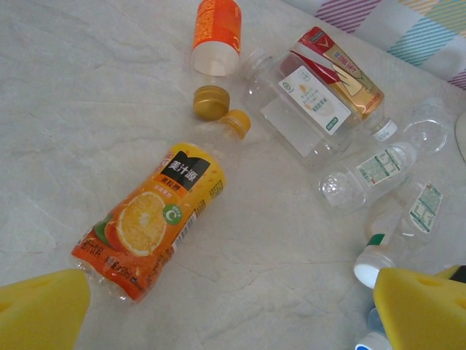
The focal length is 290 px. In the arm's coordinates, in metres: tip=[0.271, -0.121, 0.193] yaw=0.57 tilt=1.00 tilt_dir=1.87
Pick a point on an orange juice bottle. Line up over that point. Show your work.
Orange juice bottle: pixel (156, 219)
Where the gripper would land: (148, 310)
Offset right in the image ≈ -0.010 m (measured in the arm's xy plane; from this camera angle, the point appears right of the landing spot)
Offset up in the image ≈ 0.059 m
Image right, in the arm's axes = (cos(yaw), sin(yaw)) = (cos(0.57), sin(0.57)) = (0.842, 0.540)
Image up, in the arm's axes = (-sin(yaw), cos(yaw)) = (-0.540, 0.842)
Move = offset right × image right + offset up × image up = -0.010 × (0.842, 0.540) + 0.059 × (-0.540, 0.842) = (-0.040, 0.044) m
Target = tip + move = (0.271, -0.121) + (-0.040, 0.044) = (0.231, -0.077) m
Distance to move = √((-0.040)² + 0.044²) = 0.059 m
Lined up before moving (within 0.02 m)? 0.059 ≥ 0.02, so no
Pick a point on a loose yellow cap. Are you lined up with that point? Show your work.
Loose yellow cap: pixel (211, 102)
Where the gripper would land: (148, 310)
Offset right in the image ≈ 0.034 m
Offset up in the image ≈ 0.197 m
Image right, in the arm's axes = (cos(yaw), sin(yaw)) = (cos(0.57), sin(0.57)) = (0.842, 0.540)
Image up, in the arm's axes = (-sin(yaw), cos(yaw)) = (-0.540, 0.842)
Move = offset right × image right + offset up × image up = 0.034 × (0.842, 0.540) + 0.197 × (-0.540, 0.842) = (-0.078, 0.184) m
Target = tip + move = (0.271, -0.121) + (-0.078, 0.184) = (0.193, 0.063) m
Distance to move = √((-0.078)² + 0.184²) = 0.200 m
Lined up (within 0.02 m)? 0.200 ≥ 0.02, so no
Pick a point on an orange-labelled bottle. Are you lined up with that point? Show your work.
Orange-labelled bottle: pixel (217, 29)
Where the gripper would land: (148, 310)
Offset right in the image ≈ 0.030 m
Offset up in the image ≈ 0.285 m
Image right, in the arm's axes = (cos(yaw), sin(yaw)) = (cos(0.57), sin(0.57)) = (0.842, 0.540)
Image up, in the arm's axes = (-sin(yaw), cos(yaw)) = (-0.540, 0.842)
Move = offset right × image right + offset up × image up = 0.030 × (0.842, 0.540) + 0.285 × (-0.540, 0.842) = (-0.129, 0.256) m
Target = tip + move = (0.271, -0.121) + (-0.129, 0.256) = (0.142, 0.135) m
Distance to move = √((-0.129)² + 0.256²) = 0.287 m
Lined up (within 0.02 m)? 0.287 ≥ 0.02, so no
